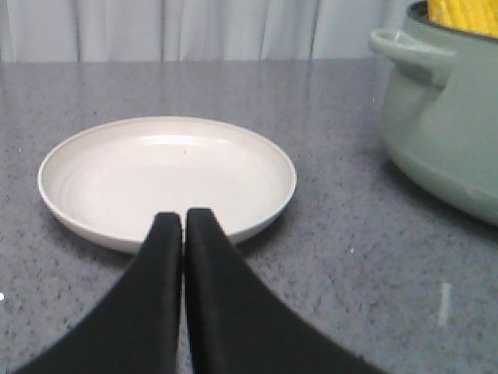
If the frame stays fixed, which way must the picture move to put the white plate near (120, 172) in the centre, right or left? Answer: right
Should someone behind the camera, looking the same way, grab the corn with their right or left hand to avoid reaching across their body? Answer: right
